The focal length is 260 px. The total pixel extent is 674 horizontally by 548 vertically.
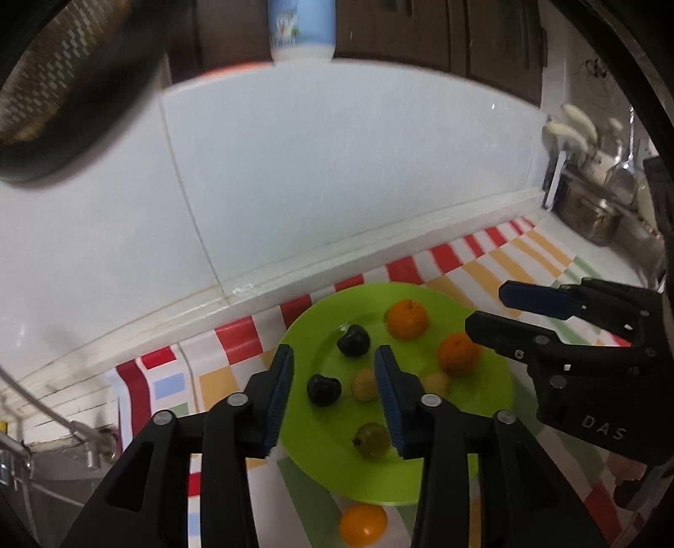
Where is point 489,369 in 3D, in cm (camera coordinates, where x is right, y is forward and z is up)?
(14.4, 20.1, -7.7)

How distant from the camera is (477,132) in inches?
10.56

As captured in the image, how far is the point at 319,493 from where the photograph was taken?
0.496ft

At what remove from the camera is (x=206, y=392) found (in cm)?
21.8

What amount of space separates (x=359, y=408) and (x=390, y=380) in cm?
12.4

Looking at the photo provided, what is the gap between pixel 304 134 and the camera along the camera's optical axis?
18.9cm

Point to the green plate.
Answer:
[311, 442]

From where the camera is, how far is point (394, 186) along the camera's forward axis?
267 millimetres

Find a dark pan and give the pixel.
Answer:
(55, 97)

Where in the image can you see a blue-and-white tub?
(302,30)

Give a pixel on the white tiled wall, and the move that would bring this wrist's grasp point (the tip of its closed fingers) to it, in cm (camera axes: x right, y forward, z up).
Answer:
[337, 168], offset (0.3, 9.3, 14.4)

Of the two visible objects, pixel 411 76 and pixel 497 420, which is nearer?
pixel 497 420

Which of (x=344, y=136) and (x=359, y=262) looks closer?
(x=344, y=136)

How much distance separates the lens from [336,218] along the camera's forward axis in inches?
10.24

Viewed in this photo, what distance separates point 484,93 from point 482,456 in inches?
15.19

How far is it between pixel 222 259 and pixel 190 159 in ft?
0.324

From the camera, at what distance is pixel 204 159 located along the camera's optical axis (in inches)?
6.40

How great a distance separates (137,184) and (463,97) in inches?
13.85

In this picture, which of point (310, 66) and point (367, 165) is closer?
point (310, 66)

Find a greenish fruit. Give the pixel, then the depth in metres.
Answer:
(371, 441), 0.159 metres

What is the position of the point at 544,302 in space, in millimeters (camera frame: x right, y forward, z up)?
(129, 121, -10)

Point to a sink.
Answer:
(50, 468)

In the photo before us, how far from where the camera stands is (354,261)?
28.8 centimetres
